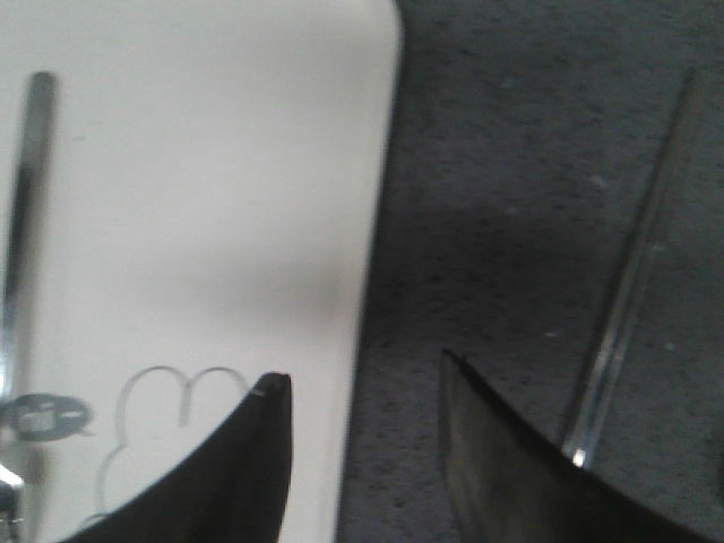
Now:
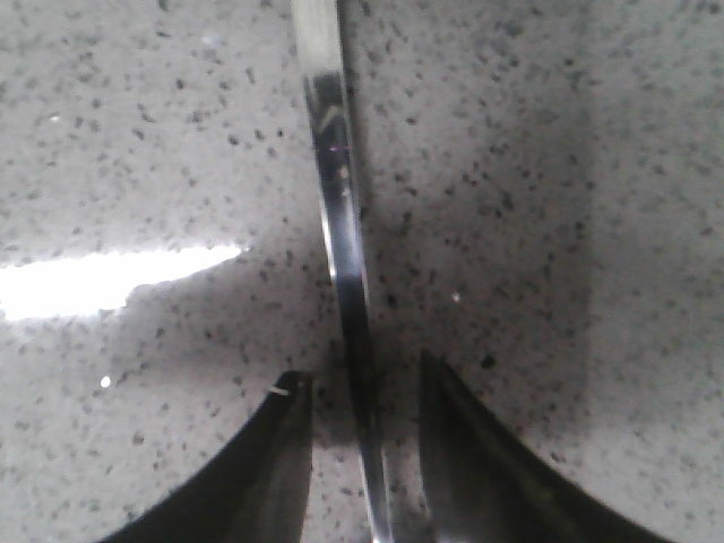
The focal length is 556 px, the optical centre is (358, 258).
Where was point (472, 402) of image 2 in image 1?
on the gripper
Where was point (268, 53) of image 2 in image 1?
out of view
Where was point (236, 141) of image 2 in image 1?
out of view
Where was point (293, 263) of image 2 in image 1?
out of view
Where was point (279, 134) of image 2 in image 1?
out of view
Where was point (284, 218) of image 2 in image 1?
out of view
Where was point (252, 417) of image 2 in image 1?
on the gripper
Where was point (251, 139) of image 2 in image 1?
out of view
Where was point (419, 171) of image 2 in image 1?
out of view
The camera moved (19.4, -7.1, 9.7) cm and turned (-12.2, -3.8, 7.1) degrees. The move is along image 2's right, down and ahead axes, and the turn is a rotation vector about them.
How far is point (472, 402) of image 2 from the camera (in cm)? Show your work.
In image 1: it moves with the camera, so can't triangulate
Depth ≈ 9.6 cm
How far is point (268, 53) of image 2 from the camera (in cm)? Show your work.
In image 1: out of view, so can't triangulate
Depth ≈ 11.4 cm
